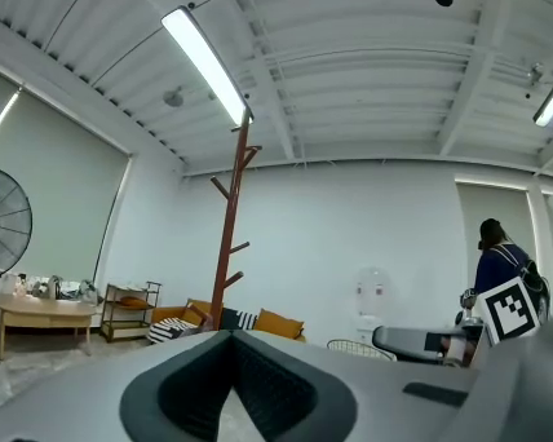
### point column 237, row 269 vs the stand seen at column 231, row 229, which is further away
Point column 237, row 269.

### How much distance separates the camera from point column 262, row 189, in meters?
2.744 meters.

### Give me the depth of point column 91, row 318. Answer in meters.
1.140 meters.

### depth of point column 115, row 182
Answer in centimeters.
207.2 centimeters.

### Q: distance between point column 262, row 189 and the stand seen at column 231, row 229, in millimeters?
2209 millimeters.

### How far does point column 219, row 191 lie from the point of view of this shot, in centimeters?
292.4 centimeters.

